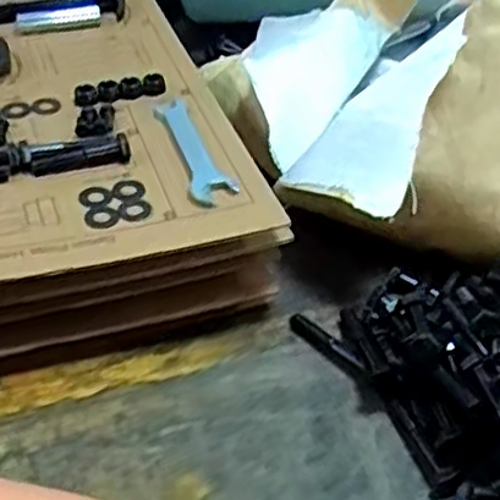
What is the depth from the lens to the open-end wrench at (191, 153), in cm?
50.9
